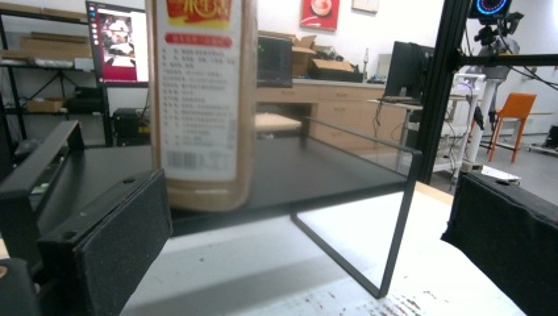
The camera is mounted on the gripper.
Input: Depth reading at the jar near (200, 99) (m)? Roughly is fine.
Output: about 0.18 meters
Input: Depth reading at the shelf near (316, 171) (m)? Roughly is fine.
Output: about 0.31 meters
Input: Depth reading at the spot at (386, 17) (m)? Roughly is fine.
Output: about 3.52 meters
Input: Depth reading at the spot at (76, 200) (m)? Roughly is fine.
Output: about 0.21 meters
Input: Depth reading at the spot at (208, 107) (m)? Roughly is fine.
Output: about 0.18 meters
